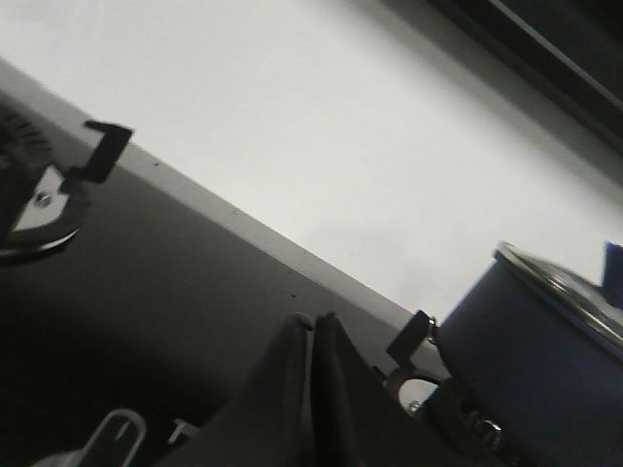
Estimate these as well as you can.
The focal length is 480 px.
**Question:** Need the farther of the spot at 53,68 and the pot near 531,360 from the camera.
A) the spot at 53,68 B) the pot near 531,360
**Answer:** A) the spot at 53,68

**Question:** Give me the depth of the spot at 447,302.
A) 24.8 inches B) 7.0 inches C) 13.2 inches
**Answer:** A) 24.8 inches

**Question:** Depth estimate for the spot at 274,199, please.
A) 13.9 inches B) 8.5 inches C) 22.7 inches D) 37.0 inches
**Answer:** C) 22.7 inches

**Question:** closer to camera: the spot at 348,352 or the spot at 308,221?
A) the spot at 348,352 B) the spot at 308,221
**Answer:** A) the spot at 348,352

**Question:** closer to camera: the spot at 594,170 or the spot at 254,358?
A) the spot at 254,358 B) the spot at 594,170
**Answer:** A) the spot at 254,358

